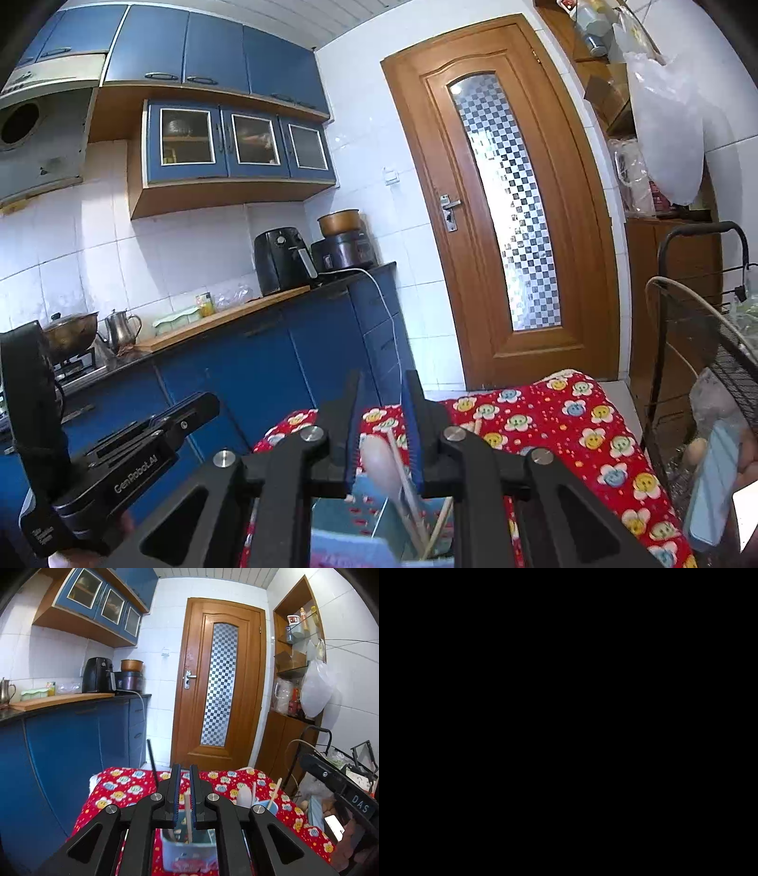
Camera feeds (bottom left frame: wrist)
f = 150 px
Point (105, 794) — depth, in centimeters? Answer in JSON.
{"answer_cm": 30.4}

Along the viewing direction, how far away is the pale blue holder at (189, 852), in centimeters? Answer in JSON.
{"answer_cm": 13.4}

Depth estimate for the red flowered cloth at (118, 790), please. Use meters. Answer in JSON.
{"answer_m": 0.335}

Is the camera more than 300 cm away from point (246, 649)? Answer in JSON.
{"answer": false}

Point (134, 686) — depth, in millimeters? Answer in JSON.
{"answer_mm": 1223}

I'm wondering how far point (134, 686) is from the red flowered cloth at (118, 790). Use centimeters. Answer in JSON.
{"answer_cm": 108.6}

